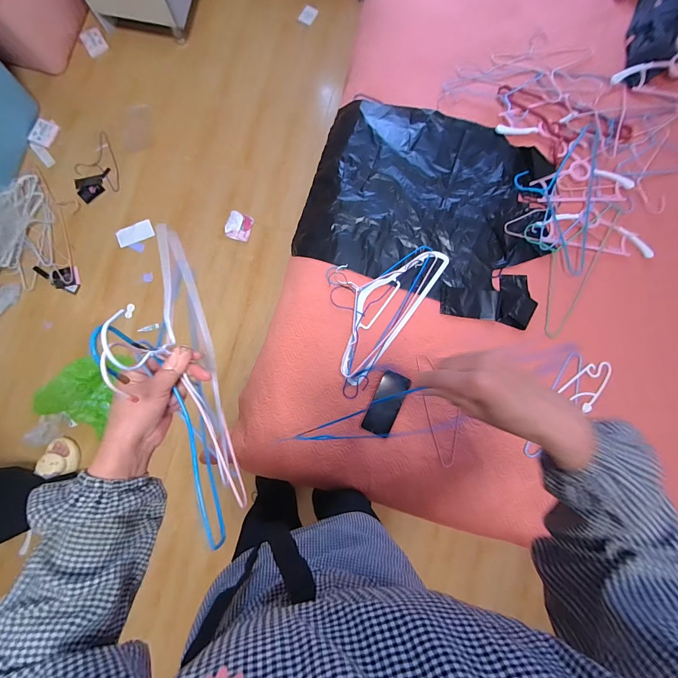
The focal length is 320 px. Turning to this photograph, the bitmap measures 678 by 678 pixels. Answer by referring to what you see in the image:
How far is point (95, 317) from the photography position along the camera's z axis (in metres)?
1.36

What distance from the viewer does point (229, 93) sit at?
142.6cm

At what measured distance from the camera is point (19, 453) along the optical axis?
126.6 cm

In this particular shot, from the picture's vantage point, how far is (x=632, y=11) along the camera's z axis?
99.9cm

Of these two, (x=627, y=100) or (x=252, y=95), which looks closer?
(x=627, y=100)

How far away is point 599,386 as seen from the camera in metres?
0.82

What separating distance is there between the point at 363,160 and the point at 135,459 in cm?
86.2

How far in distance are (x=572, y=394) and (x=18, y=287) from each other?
2019mm

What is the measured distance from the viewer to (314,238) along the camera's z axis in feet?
2.84

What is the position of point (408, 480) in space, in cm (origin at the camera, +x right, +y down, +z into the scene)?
(17.1, 34.8, 78.2)

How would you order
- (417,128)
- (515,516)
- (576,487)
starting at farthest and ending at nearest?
(417,128)
(515,516)
(576,487)

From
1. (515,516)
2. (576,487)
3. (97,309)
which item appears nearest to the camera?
(576,487)

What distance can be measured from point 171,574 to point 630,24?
2.52 meters

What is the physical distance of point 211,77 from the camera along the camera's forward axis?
143.6 cm

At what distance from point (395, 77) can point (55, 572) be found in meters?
1.21

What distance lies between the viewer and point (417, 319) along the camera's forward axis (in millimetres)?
818

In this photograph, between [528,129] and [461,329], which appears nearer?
[461,329]

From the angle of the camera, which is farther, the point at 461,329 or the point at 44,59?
the point at 44,59

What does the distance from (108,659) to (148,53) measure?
2.08m

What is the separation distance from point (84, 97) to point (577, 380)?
2.17 metres

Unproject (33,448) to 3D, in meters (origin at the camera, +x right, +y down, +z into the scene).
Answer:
(-1.226, 0.437, 1.269)

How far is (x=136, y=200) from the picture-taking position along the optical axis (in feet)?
4.48

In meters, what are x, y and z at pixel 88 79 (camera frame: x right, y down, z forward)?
(-1.116, -1.157, 1.411)
